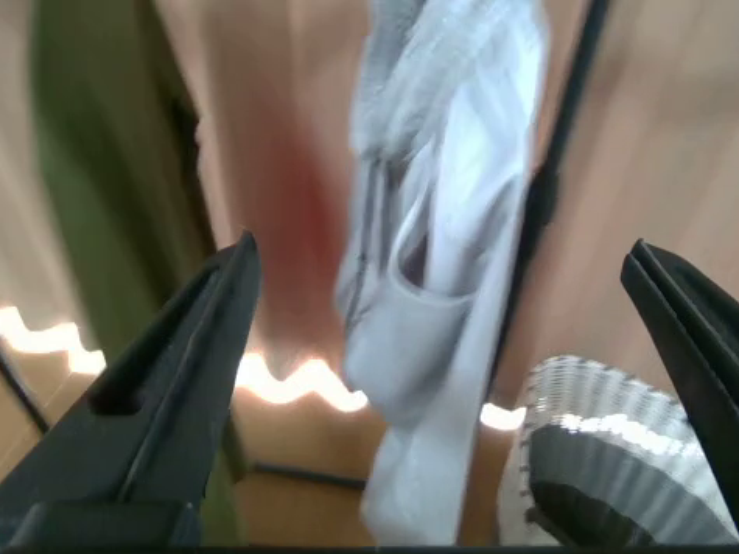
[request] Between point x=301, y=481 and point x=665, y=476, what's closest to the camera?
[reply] point x=665, y=476
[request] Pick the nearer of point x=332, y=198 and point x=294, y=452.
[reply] point x=332, y=198
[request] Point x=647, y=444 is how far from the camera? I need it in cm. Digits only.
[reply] 82.2
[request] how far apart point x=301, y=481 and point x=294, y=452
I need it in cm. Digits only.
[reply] 6.2
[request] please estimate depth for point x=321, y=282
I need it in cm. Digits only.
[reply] 108.2
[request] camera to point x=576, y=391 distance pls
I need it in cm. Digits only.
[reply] 82.6
